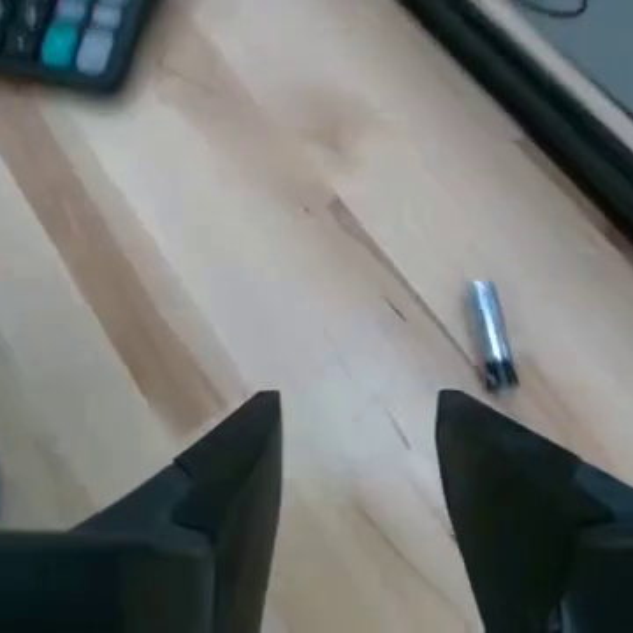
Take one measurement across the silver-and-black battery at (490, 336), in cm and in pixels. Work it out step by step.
Real size ≈ 4.9 cm
Opposite edges: (478, 283), (503, 389)
Size in pixels = √((503 - 478)² + (389 - 283)²) = 109 px
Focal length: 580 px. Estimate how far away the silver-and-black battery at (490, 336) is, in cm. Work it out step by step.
Depth = focal length · real size / size in pixels = 580 · 4.9 / 109 = 26.1 cm
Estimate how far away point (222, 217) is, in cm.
29.0
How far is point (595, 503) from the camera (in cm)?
6.3
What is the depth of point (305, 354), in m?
0.264
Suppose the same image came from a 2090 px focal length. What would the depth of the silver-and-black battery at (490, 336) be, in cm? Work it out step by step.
Depth = focal length · real size / size in pixels = 2090 · 4.9 / 109 = 94.0 cm
